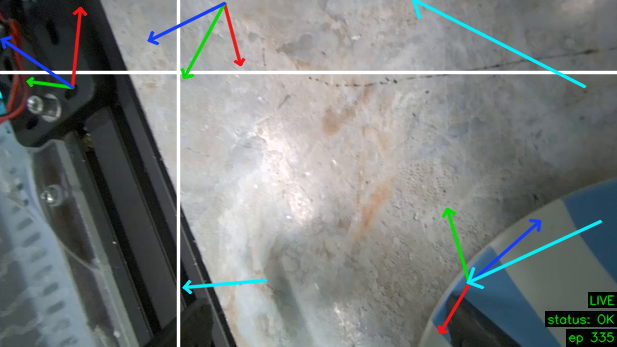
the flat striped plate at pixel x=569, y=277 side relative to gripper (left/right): right
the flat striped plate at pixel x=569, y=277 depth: 9.2 cm
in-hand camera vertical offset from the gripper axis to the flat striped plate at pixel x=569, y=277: up: 1.3 cm
